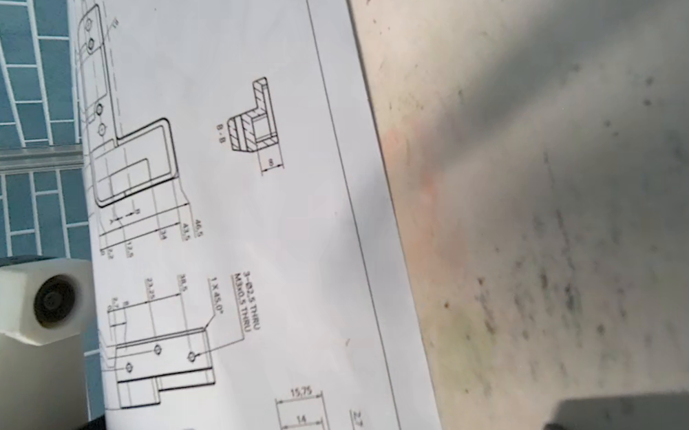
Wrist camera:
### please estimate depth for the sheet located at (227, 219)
Around 140 millimeters

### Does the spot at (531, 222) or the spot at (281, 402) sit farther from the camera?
The spot at (281, 402)

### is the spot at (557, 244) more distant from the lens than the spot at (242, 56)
No

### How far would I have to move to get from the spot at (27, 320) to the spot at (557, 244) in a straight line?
Around 194 millimeters

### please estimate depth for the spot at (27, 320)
Around 187 millimeters

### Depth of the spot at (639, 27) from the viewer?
Around 69 millimeters

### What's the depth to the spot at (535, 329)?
Around 95 millimeters

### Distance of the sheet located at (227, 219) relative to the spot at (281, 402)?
Around 52 millimeters

